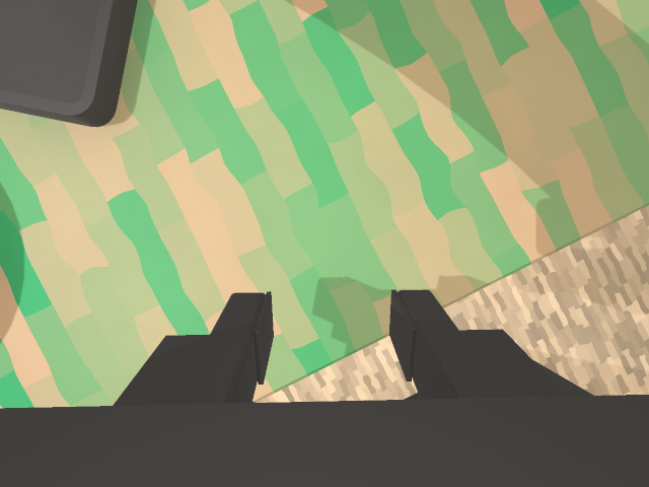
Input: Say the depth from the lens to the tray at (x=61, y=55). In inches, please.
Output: 7.1 in
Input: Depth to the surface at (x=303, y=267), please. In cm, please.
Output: 18.3 cm
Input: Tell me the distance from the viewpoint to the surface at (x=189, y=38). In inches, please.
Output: 7.2 in
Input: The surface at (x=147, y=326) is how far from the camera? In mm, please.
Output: 184 mm
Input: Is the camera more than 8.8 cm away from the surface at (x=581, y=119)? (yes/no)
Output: yes
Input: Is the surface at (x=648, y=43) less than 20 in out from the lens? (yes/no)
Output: yes
